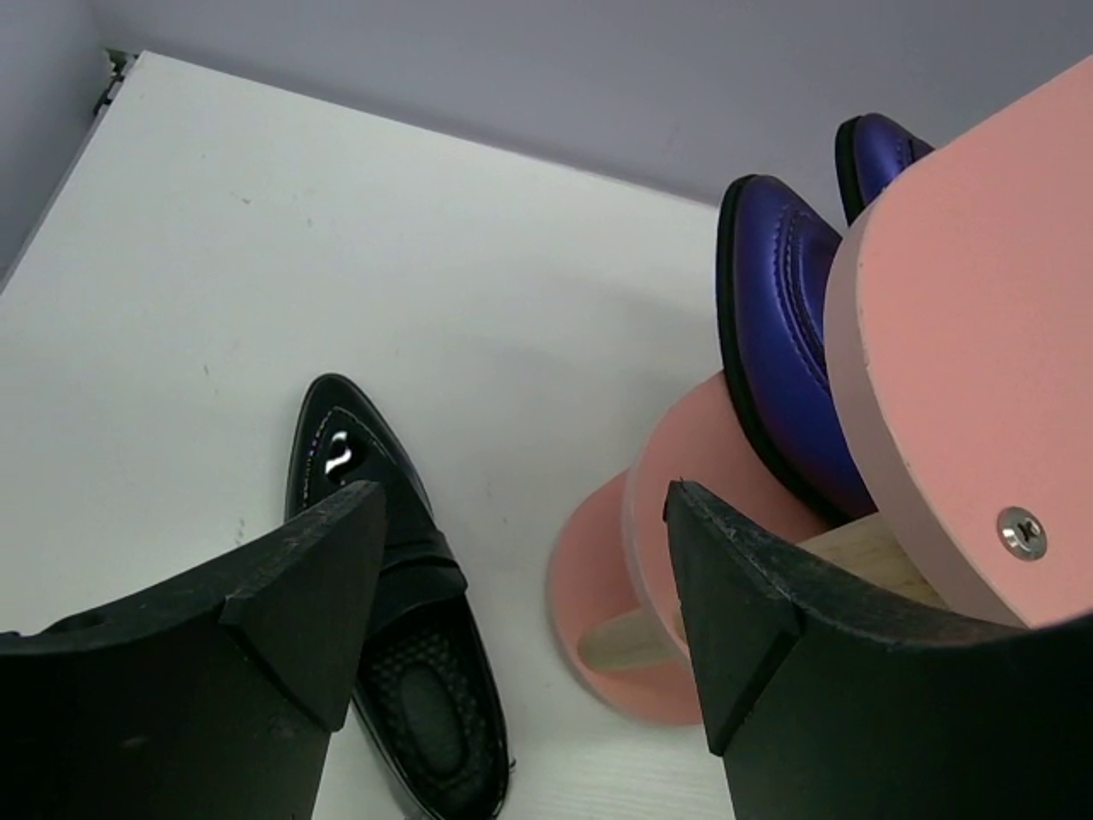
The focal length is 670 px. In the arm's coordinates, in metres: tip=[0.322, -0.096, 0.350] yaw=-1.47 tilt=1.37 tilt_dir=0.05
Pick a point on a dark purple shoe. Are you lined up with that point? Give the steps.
Dark purple shoe: pixel (776, 246)
Going straight down, the gripper lands at: (422, 659)
Offset right in the picture: about 0.143 m
Offset up in the picture: about 0.173 m
Picture right, in the arm's axes = (cos(yaw), sin(yaw)) = (cos(-1.47), sin(-1.47)) = (0.101, -0.995)
Picture up, in the arm's axes = (-sin(yaw), cos(yaw)) = (0.995, 0.101)
Move = offset right * picture right + offset up * picture up = 0.143 * (0.101, -0.995) + 0.173 * (0.995, 0.101) = (0.187, -0.125) m
Goal = tip + move = (0.322, -0.096) + (0.187, -0.125) = (0.509, -0.221) m
Length of the move = sqrt(0.187^2 + (-0.125)^2) = 0.225 m
Lined up (within 0.02 m)? 0.225 >= 0.02, so no
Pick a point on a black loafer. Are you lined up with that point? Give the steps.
Black loafer: pixel (427, 701)
Going straight down, the gripper lands at: (422, 659)
Offset right in the picture: about 0.005 m
Offset up in the picture: about -0.023 m
Picture right, in the arm's axes = (cos(yaw), sin(yaw)) = (cos(-1.47), sin(-1.47)) = (0.101, -0.995)
Picture up, in the arm's axes = (-sin(yaw), cos(yaw)) = (0.995, 0.101)
Move = offset right * picture right + offset up * picture up = 0.005 * (0.101, -0.995) + (-0.023) * (0.995, 0.101) = (-0.022, -0.007) m
Goal = tip + move = (0.322, -0.096) + (-0.022, -0.007) = (0.300, -0.103) m
Length of the move = sqrt((-0.022)^2 + (-0.007)^2) = 0.023 m
Lined up (within 0.02 m)? 0.023 >= 0.02, so no
